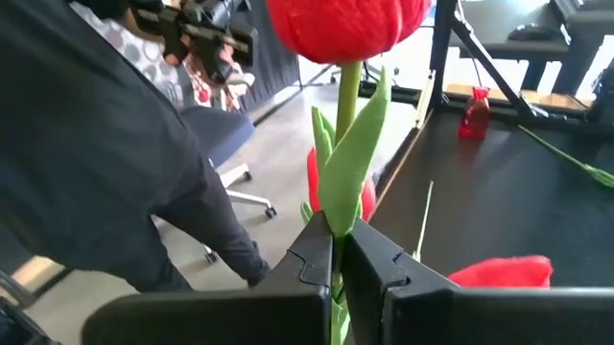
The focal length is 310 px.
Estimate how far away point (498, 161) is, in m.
0.66
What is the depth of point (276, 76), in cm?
293.4
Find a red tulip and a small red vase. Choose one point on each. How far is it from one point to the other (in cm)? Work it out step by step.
Red tulip: pixel (336, 30), depth ≈ 7.6 cm
Small red vase: pixel (476, 118), depth ≈ 70.9 cm
Difference across the image ≈ 37.8 cm
Depth difference = 70.9 - 7.6 = 63.3 cm
Straight-line distance = sqrt(difference across the image^2 + depth difference^2) = sqrt(37.8^2 + 63.3^2) = 73.7 cm
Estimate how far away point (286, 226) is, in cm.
171.4
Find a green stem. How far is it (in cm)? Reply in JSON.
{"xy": [350, 67], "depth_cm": 8.6}
